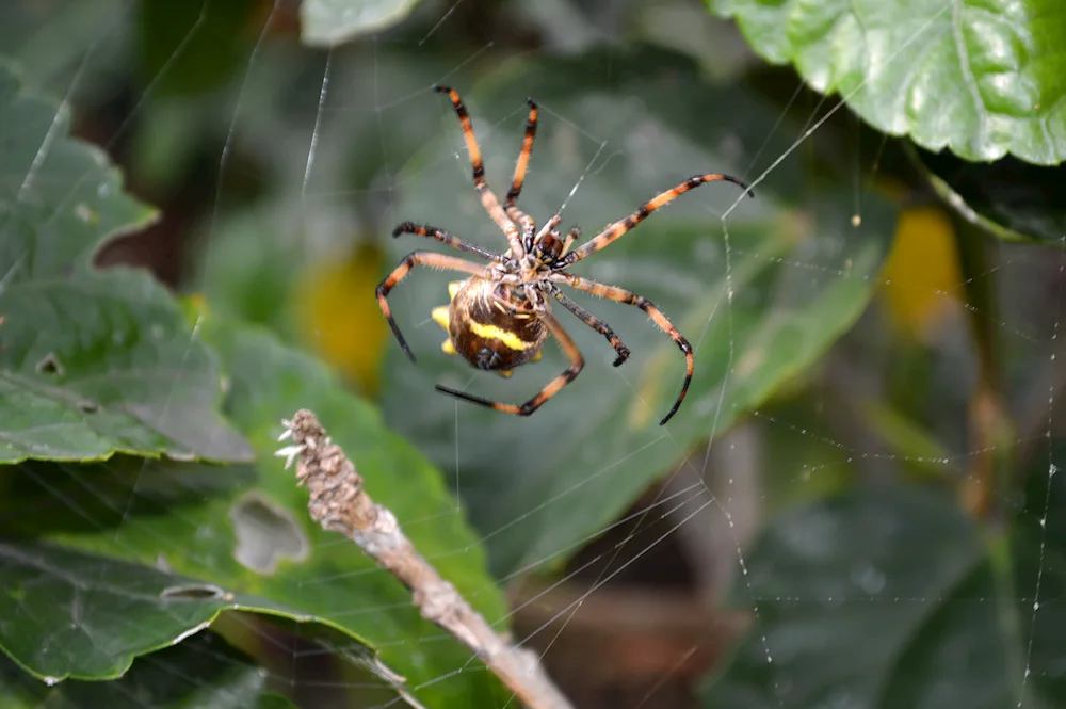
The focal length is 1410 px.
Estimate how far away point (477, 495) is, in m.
0.176
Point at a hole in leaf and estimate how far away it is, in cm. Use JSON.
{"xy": [265, 534], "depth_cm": 15.4}
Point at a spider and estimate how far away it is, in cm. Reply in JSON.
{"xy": [525, 282], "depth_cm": 17.2}
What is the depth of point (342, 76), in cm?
26.6
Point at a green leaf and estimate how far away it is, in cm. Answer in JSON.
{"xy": [662, 263], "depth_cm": 18.0}
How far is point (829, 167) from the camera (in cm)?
17.3
